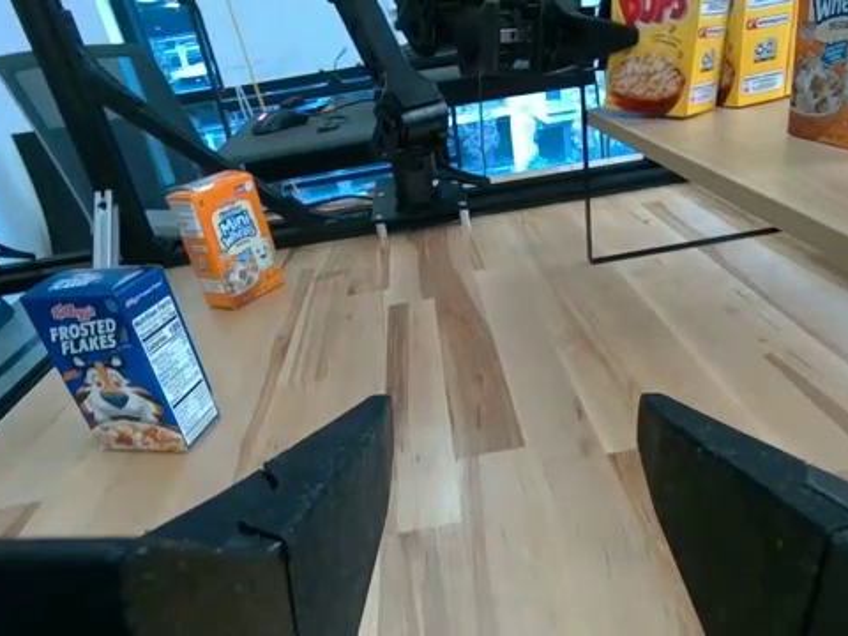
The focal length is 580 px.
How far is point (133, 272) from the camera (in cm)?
35.5
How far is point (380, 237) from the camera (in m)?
0.72
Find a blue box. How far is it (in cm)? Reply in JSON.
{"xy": [106, 318], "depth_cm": 34.4}
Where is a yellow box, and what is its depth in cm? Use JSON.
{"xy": [663, 73], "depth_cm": 42.1}
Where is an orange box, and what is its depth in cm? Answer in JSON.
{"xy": [216, 204], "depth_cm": 55.4}
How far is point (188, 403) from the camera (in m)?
0.39
